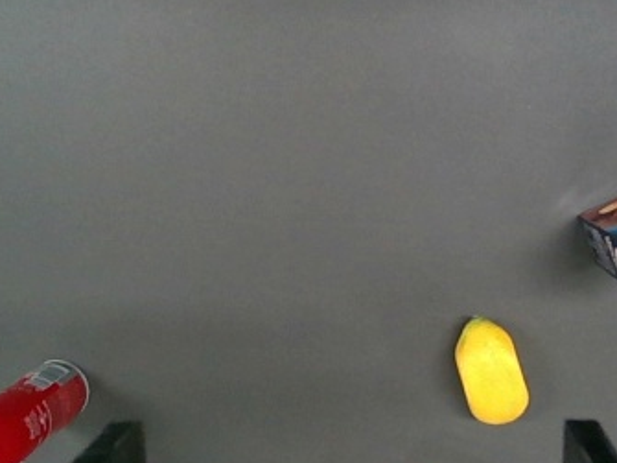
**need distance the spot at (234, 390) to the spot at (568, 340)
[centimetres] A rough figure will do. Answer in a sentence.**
The direct distance between the spot at (234, 390) and the spot at (568, 340) works out to 27 cm.

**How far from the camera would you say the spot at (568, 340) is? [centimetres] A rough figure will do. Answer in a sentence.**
From the viewpoint of this photo, the spot at (568, 340) is 56 cm away.

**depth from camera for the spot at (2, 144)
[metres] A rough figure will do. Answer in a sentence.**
Seen from the camera, the spot at (2, 144) lies at a depth of 0.59 m.

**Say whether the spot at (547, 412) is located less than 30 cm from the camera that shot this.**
no

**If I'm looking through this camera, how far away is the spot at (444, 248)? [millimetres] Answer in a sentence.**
Measured from the camera, the spot at (444, 248) is 560 mm away.

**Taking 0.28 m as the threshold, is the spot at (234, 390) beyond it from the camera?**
yes

